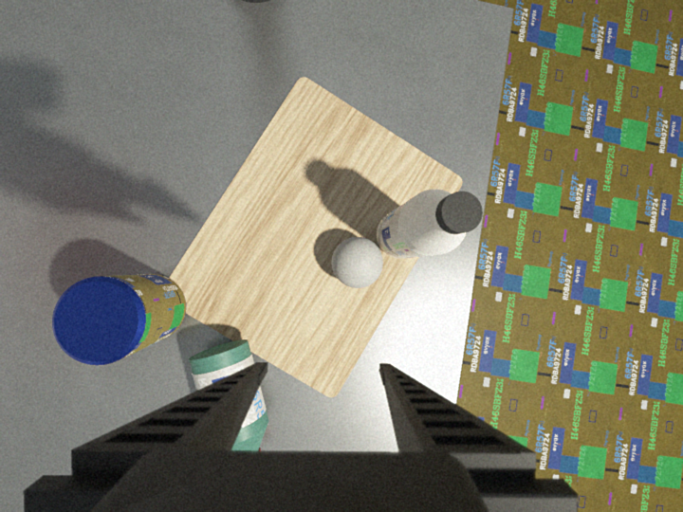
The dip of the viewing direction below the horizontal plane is 85°.
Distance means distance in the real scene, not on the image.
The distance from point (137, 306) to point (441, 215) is 255 mm.
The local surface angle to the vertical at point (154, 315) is 0°.
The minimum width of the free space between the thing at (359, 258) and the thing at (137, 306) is 167 mm.
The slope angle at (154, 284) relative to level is 90°.
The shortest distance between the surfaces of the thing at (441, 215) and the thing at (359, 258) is 8 mm.
